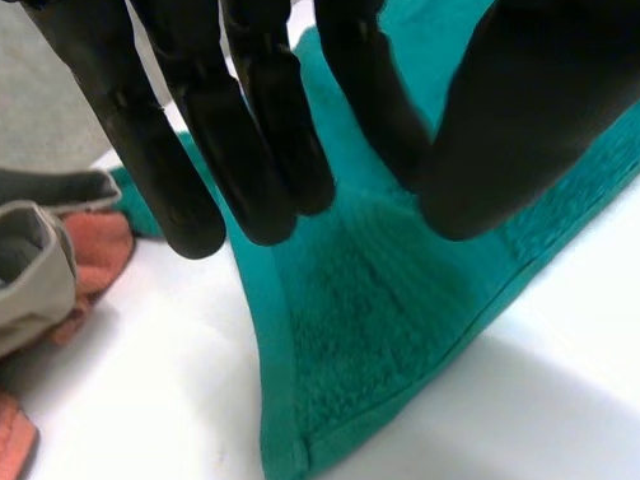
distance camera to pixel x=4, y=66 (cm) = 58.9
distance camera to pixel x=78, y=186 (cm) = 32.2
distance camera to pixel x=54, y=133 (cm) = 63.2
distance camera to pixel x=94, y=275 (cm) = 30.8
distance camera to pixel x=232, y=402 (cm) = 19.0
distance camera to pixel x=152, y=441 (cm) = 19.6
